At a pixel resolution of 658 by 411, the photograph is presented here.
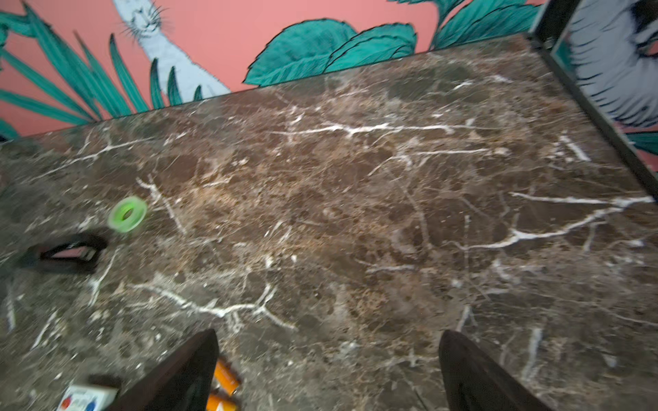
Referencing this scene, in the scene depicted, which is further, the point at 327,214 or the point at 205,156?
the point at 205,156

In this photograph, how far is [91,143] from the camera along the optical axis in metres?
0.47

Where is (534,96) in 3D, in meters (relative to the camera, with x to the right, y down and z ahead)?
(0.278, -0.146, 0.307)

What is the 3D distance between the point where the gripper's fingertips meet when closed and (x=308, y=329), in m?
0.15

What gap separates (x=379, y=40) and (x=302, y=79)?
0.15 metres

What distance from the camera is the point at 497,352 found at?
0.19m

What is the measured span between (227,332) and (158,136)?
1.234ft

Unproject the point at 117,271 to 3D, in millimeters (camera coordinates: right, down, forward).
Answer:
(-278, 73, 307)

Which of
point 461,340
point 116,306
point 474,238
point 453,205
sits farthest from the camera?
point 116,306

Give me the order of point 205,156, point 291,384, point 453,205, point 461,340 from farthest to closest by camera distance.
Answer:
point 205,156, point 453,205, point 291,384, point 461,340

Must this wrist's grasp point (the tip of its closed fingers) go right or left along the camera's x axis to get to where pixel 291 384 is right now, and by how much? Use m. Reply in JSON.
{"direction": "left", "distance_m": 0.031}

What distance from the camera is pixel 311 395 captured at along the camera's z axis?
0.668ft

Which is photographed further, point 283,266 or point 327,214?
point 327,214

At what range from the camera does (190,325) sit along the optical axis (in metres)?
0.25

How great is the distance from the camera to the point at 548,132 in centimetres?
27.9

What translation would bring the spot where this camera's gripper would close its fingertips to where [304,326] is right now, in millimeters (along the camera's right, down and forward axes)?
(-21, 56, 137)

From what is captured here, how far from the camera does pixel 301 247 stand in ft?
0.89

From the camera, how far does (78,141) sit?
47.9 cm

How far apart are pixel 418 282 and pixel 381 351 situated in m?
0.07

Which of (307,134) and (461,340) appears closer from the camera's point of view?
(461,340)

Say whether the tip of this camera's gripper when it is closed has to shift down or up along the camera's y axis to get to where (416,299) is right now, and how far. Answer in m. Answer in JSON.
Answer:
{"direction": "down", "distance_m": 0.028}

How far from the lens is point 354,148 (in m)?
0.33

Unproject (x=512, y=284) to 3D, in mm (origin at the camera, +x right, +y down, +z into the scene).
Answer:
(172, 62, 213)

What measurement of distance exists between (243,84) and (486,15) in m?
0.45

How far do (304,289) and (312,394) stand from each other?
86 mm

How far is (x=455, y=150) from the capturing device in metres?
0.29

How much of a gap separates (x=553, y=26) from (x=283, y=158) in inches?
18.84
